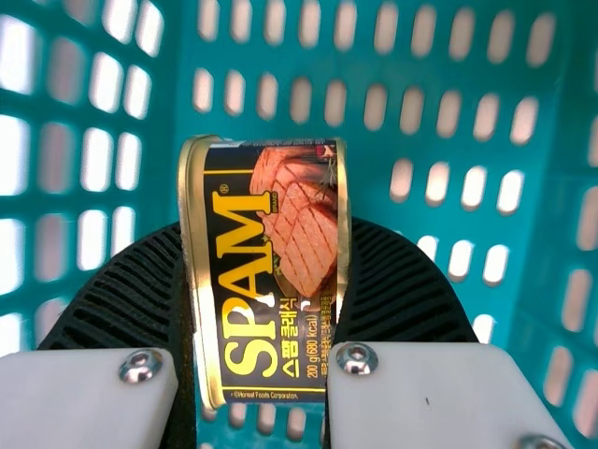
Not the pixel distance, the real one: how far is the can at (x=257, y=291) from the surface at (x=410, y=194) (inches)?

about 4.5 inches

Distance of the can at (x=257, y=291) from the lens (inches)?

about 4.3 inches

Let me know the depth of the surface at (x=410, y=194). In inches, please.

about 7.5 inches

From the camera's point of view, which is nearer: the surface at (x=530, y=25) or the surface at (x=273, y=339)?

the surface at (x=273, y=339)

